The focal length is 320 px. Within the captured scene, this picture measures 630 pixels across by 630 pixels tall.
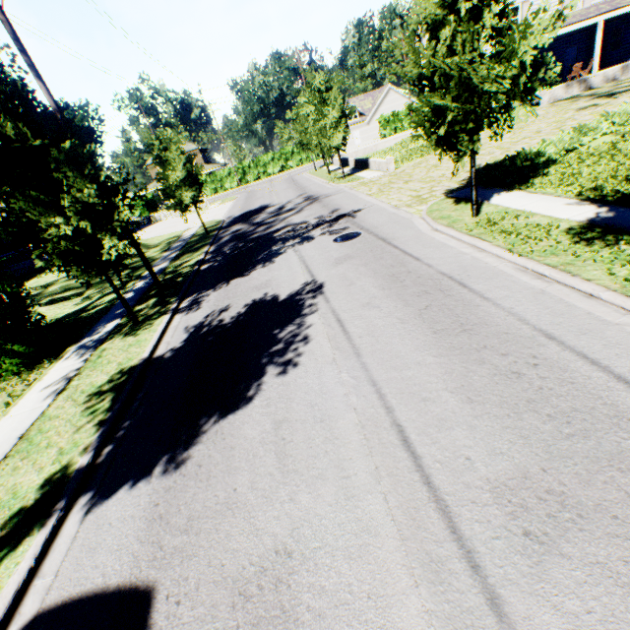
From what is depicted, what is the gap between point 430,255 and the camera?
8.43 metres

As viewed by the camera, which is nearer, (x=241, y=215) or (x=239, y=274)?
(x=239, y=274)

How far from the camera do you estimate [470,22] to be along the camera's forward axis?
714 centimetres

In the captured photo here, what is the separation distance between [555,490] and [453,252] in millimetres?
6265

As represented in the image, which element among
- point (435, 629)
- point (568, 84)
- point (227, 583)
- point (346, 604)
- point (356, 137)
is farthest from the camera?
point (356, 137)

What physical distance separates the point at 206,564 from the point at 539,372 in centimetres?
470

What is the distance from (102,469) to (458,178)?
16252mm

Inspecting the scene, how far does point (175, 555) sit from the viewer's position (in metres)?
3.56

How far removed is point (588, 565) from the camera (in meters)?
2.54

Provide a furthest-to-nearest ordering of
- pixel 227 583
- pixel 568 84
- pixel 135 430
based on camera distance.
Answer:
pixel 568 84
pixel 135 430
pixel 227 583

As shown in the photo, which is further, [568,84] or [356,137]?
[356,137]

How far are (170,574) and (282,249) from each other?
11.1m

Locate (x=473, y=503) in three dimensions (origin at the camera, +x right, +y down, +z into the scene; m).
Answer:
(1.59, 1.88, 3.15)

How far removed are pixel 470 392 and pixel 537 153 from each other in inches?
477

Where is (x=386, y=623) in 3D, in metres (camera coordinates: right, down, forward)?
(0.59, 2.53, 2.59)

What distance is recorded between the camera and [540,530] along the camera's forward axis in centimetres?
282

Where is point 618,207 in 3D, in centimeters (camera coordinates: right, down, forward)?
(720, -256, 747)

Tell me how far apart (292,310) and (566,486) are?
602 centimetres

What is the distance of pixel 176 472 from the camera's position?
4590 millimetres

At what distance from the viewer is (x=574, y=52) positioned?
2578 cm

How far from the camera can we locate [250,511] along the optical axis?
3.75 m

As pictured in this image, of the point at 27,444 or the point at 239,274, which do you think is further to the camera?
the point at 239,274

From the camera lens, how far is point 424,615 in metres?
2.56
